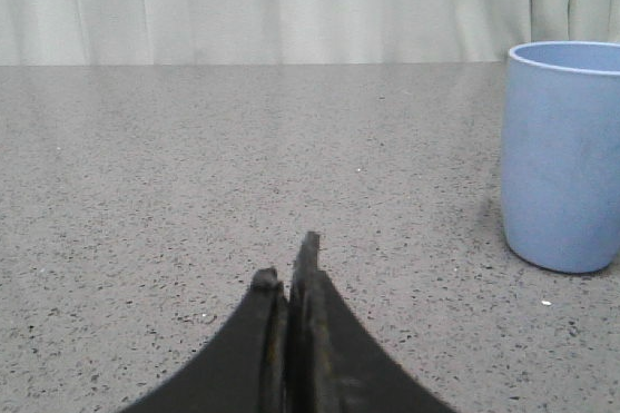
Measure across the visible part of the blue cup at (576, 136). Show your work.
Actual size ≈ 12.1 cm
Edges: (576, 41), (576, 272)
Apparent size = 272 − 41 = 231 px
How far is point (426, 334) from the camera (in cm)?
23.8
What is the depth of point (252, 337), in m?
0.086
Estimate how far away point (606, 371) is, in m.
0.217
